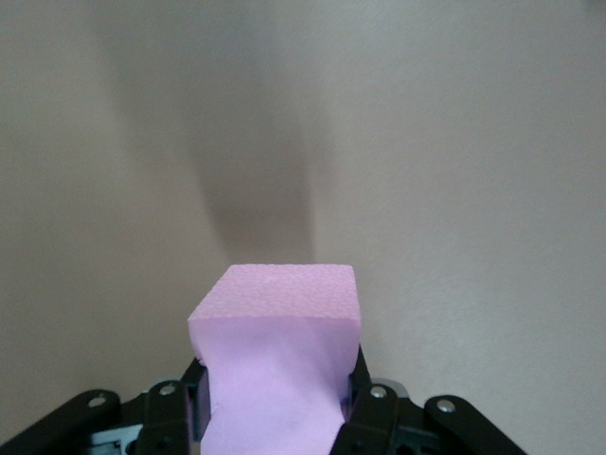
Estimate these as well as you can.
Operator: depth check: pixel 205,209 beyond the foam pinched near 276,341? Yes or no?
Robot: Yes
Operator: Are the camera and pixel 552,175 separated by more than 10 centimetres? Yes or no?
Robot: Yes
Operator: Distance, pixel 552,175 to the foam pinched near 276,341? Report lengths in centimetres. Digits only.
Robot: 22.0
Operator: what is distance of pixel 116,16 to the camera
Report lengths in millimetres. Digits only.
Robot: 248
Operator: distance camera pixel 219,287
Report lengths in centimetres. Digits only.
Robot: 15.3
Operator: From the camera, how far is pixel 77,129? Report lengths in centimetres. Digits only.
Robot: 26.7
